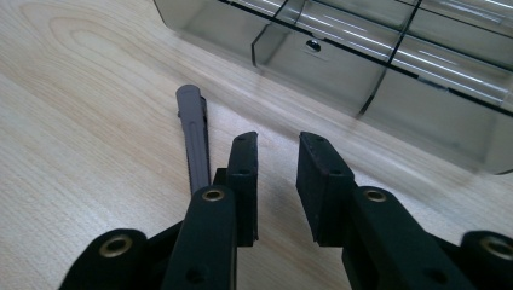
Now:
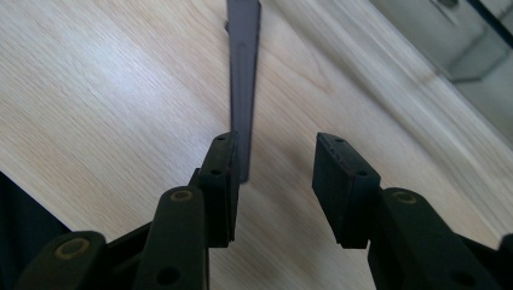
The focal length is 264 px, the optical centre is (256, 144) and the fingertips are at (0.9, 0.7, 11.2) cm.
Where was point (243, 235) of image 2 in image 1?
out of view
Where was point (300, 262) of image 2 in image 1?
out of view
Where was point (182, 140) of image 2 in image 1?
[145, 219]
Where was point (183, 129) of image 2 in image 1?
[146, 208]
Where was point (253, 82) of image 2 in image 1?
[207, 151]
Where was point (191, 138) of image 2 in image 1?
[155, 214]
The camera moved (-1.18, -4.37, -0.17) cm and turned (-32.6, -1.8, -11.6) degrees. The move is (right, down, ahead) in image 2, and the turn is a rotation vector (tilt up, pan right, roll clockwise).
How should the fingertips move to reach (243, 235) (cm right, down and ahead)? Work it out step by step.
In image 1: out of view, so can't triangulate
Depth ≈ 12.5 cm
Right of the camera = (x - centre x) · depth / focal length = (243 - 256) · 12.5 / 264 = -0.6 cm
Down from the camera = (y - centre y) · depth / focal length = (235 - 144) · 12.5 / 264 = 4.3 cm
Offset = (right, down, depth) - fingertips = (-0.6, 4.3, 12.5) - (0.9, 0.7, 11.2) = (-1.5, 3.6, 1.3) cm
If I closed now, would that point be between the fingertips? no
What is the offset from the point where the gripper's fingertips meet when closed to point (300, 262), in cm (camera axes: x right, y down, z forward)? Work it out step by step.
In image 1: out of view, so can't triangulate
Depth ≈ 12.6 cm
Right of the camera = (x - centre x) · depth / focal length = (300 - 256) · 12.6 / 264 = 2.1 cm
Down from the camera = (y - centre y) · depth / focal length = (262 - 144) · 12.6 / 264 = 5.6 cm
Offset = (right, down, depth) - fingertips = (2.1, 5.6, 12.6) - (0.9, 0.7, 11.2) = (1.2, 4.9, 1.4) cm
If I closed now, would that point be between the fingertips? no
